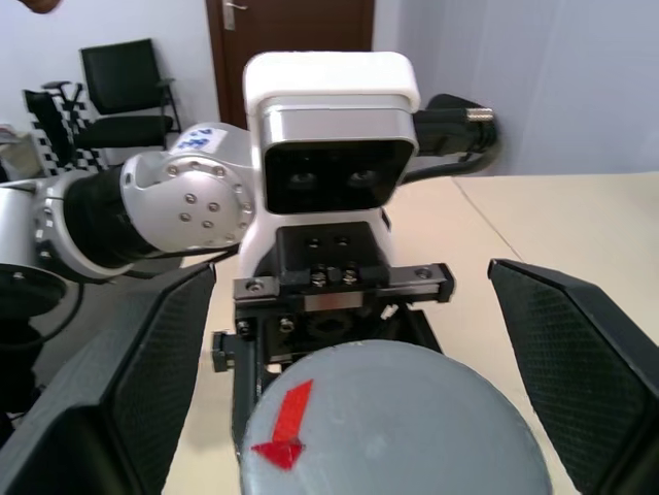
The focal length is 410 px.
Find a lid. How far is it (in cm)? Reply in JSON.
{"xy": [386, 422], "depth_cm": 6.8}
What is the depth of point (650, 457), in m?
0.06
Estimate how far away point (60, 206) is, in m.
0.22
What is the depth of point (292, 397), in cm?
7.3
